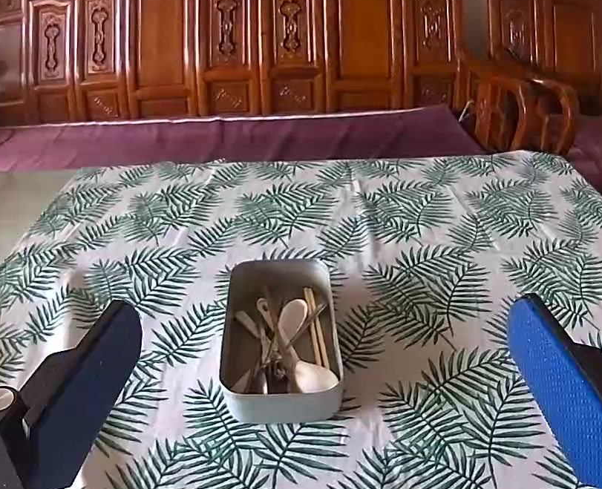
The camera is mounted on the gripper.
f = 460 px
- depth check: pixel x=532, y=202 vs pixel x=277, y=43, which is farther
[A] pixel x=532, y=202
[B] pixel x=277, y=43
- B
- Tell which is farther away: pixel x=291, y=408 or pixel x=580, y=51.
[A] pixel x=291, y=408
[B] pixel x=580, y=51
- B
- Checking: how far is pixel x=375, y=112 from my camera right now?
[A] 1.43 metres
[B] 0.85 metres
- A
- Tell me how far into the scene pixel x=495, y=36 sits, measured from the camera.
[A] 0.23 metres
[B] 1.37 metres
[C] 0.75 metres
[D] 0.42 metres
- B
- How far does pixel x=579, y=44 lie from the point of view of this shot?
[A] 1.34 metres
[B] 0.87 metres
[C] 0.56 metres
[D] 2.08 metres
- A
